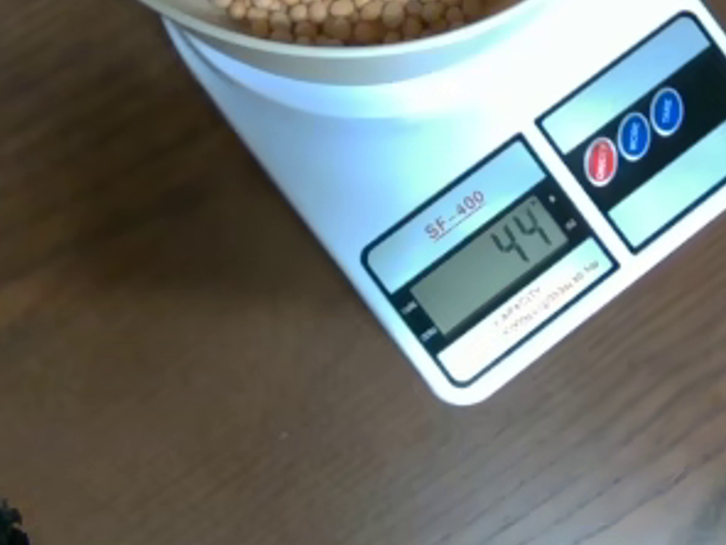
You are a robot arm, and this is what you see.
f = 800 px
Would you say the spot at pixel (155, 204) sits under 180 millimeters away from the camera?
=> no
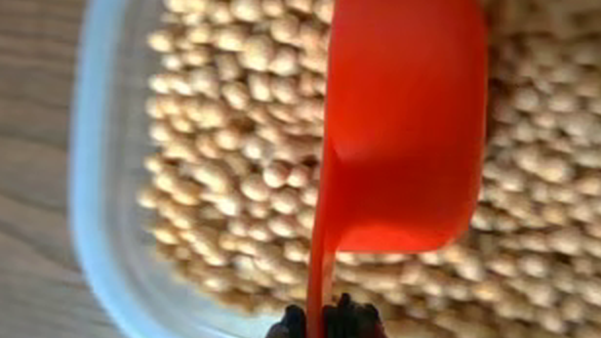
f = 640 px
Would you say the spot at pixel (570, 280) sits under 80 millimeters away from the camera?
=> no
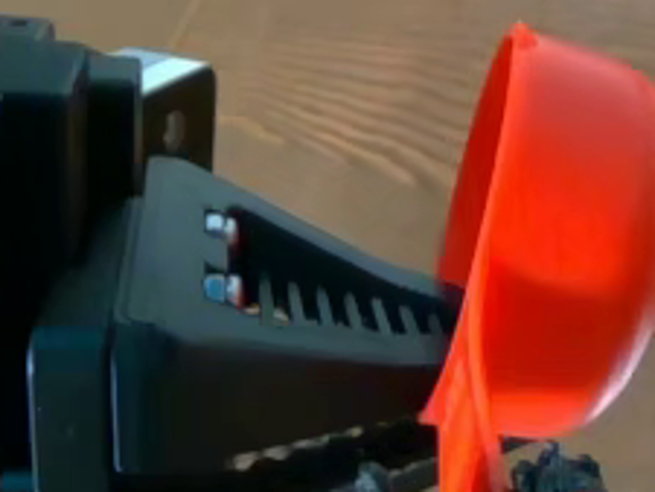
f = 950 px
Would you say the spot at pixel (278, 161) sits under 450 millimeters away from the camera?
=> no
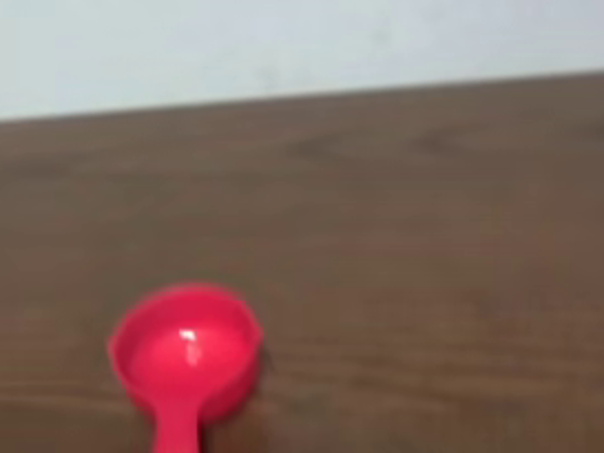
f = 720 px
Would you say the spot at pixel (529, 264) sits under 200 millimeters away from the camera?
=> no
